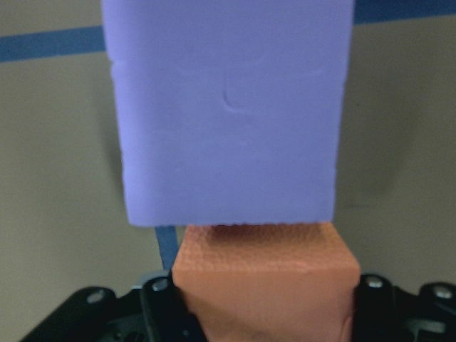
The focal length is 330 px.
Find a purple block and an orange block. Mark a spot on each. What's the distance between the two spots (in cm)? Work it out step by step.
Purple block: at (228, 107), depth ≈ 8.4 cm
Orange block: at (266, 274), depth ≈ 9.9 cm
Gap in the image plane ≈ 4.8 cm
Depth gap = 9.9 − 8.4 = 1.5 cm
Distance = √(gap in the image plane² + depth gap²) = √(4.8² + 1.5²) = 5.0 cm
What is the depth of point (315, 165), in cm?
8.8
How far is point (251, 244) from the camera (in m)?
0.111
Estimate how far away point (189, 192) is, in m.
0.091
